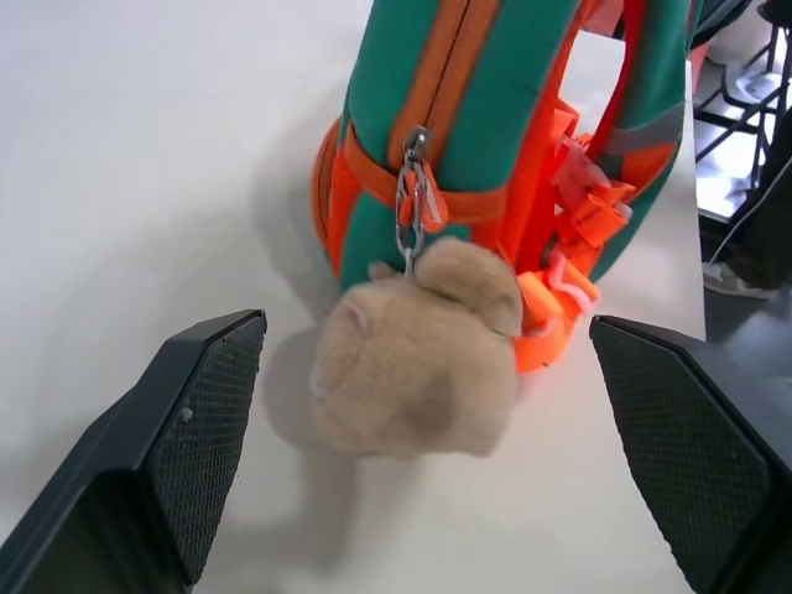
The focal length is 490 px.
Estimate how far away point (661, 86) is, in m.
0.175
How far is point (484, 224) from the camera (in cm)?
17.0
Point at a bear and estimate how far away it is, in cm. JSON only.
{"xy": [416, 352], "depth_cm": 13.6}
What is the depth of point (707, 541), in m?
0.067
